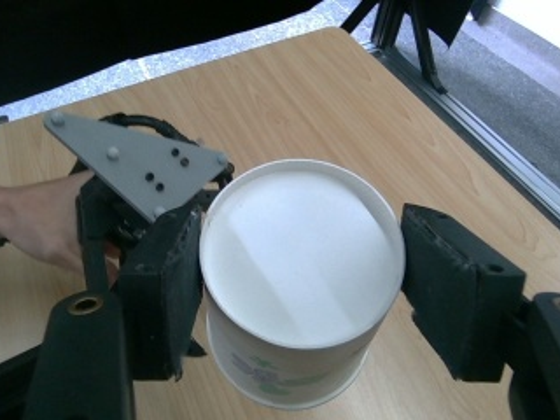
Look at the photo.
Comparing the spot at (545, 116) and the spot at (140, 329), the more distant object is the spot at (545, 116).
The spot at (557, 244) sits 0.422 m from the camera.
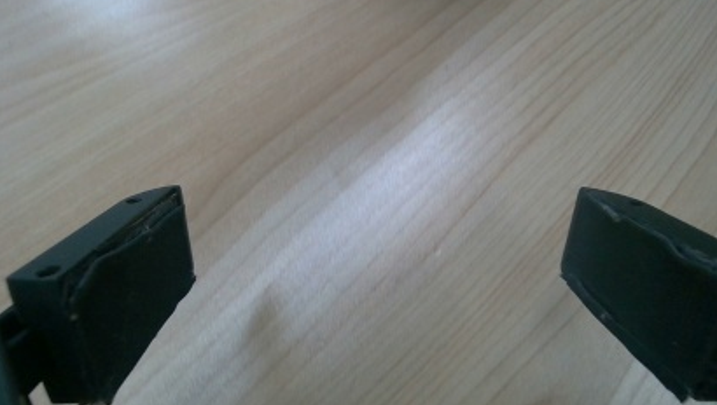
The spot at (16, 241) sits 0.137 m from the camera.
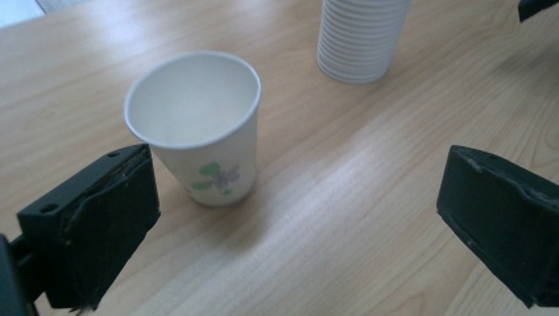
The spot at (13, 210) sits 0.202 m from the camera.
